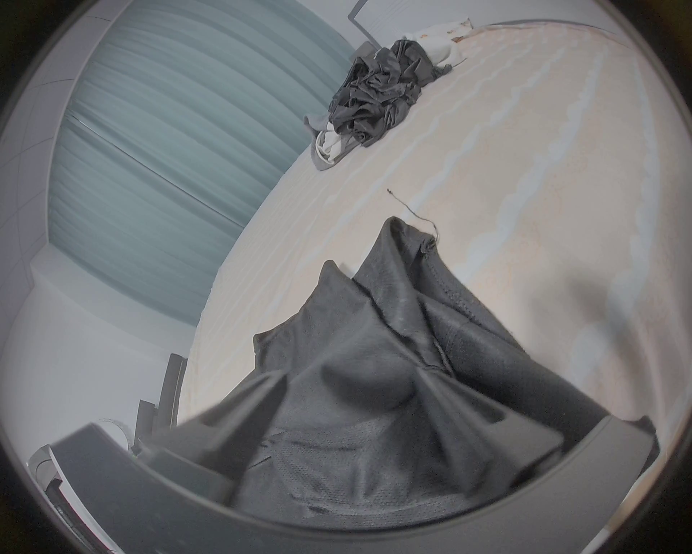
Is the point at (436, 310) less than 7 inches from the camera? Yes.
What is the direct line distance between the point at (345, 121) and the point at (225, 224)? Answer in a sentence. The direct distance between the point at (345, 121) and the point at (225, 224) works out to 64.1 inches.
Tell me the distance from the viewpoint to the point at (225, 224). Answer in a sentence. By my estimate, the point at (225, 224) is 57.5 inches from the camera.
